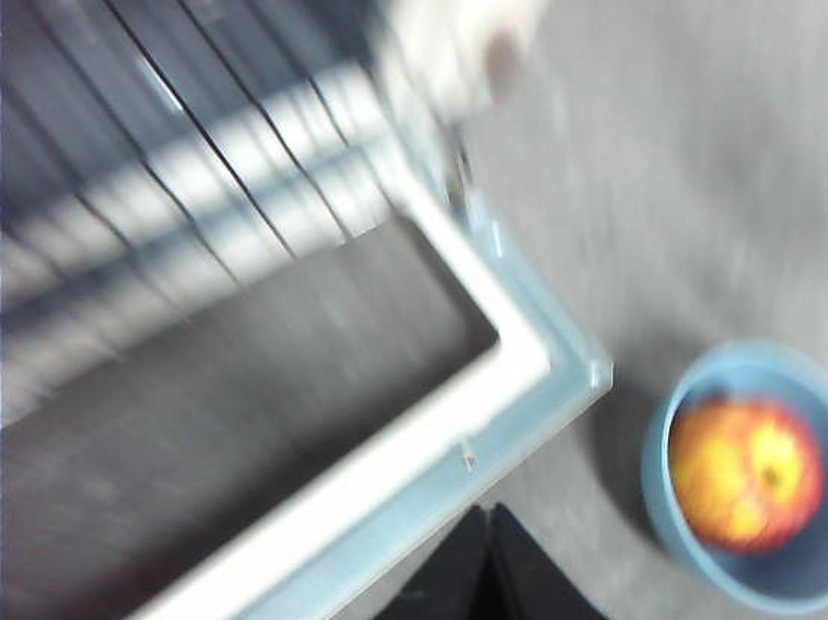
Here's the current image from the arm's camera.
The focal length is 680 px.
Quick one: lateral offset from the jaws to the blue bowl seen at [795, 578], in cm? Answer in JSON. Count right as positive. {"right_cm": 14.7}
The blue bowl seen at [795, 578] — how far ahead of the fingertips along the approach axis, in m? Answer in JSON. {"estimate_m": 0.167}
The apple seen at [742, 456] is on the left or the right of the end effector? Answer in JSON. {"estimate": "right"}
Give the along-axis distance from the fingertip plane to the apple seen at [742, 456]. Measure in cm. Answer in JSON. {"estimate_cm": 17.7}
